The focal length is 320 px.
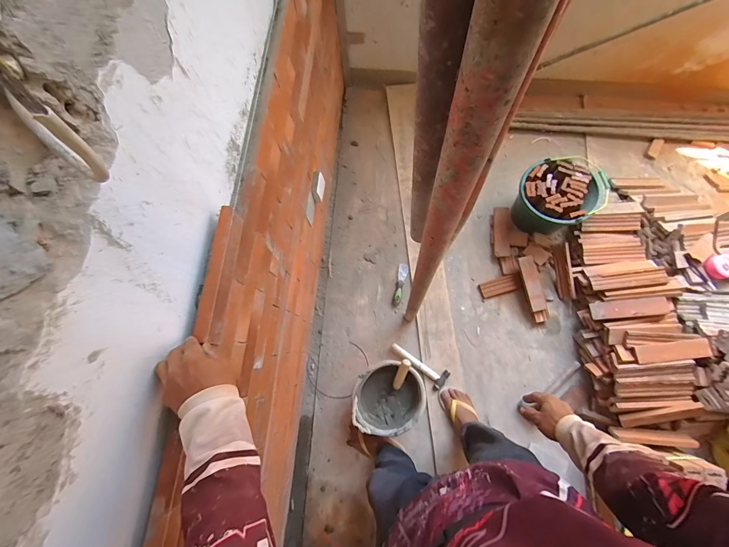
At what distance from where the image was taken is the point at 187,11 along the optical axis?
45.4 centimetres

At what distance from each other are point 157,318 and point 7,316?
0.174 meters

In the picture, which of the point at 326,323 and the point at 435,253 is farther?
the point at 326,323

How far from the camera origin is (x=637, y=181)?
1.499m

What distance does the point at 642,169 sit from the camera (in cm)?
150.2

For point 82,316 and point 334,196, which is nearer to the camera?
point 82,316

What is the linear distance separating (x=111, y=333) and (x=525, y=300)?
138.5 centimetres

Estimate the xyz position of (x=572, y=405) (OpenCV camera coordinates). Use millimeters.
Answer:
(810, 514, 1250)

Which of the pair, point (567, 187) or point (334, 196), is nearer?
point (567, 187)

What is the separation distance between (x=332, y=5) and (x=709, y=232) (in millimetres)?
1638

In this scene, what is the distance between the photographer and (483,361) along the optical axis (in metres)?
1.317

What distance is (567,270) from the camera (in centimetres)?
131.9

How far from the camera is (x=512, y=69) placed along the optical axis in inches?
7.54

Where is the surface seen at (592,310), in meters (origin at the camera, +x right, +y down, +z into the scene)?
(0.861, 0.139, 1.212)

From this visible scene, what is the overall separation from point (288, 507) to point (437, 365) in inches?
30.34

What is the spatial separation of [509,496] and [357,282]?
1.035 metres

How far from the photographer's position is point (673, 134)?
1506 millimetres

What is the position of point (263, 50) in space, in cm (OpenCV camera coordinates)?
(-22.5, -49.3, 71.0)

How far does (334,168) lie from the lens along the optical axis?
5.048 feet

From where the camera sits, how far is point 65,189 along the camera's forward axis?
0.322 metres

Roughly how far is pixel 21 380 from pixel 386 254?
1.235 m

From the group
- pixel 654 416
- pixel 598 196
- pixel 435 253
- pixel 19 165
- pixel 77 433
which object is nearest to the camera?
pixel 19 165

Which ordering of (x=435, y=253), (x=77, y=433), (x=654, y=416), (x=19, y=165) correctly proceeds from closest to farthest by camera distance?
(x=19, y=165) → (x=77, y=433) → (x=435, y=253) → (x=654, y=416)
